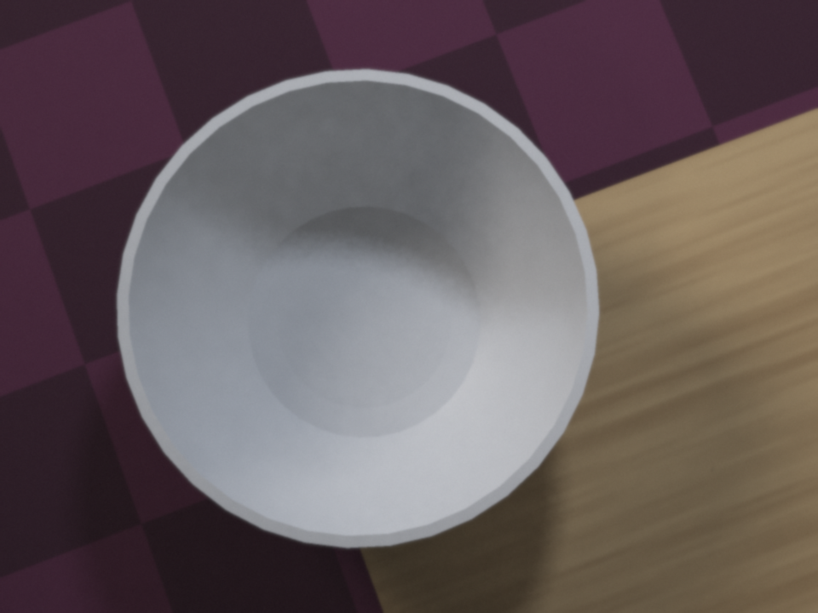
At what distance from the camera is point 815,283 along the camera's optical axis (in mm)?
421

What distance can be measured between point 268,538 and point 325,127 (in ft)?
0.380

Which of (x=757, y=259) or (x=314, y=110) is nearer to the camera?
(x=314, y=110)

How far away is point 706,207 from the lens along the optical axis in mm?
425

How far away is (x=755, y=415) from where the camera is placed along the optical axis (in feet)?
1.368

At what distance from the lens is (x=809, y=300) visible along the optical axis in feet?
1.381

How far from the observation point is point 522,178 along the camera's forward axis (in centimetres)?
39.3

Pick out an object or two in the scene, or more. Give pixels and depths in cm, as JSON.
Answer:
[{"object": "bowl", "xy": [358, 308], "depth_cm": 41.9}]

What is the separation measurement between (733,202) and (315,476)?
14.3cm

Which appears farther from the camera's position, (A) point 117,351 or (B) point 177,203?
(A) point 117,351

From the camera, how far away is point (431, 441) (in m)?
0.408

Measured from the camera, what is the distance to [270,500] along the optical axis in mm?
385

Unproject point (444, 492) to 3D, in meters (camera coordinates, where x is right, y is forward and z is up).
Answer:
(0.009, 0.388, -0.049)

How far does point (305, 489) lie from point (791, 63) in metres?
0.187

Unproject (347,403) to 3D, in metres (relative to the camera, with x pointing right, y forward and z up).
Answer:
(-0.017, 0.415, -0.027)

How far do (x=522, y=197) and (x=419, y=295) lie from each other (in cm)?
4.3

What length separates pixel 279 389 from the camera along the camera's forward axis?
0.415m
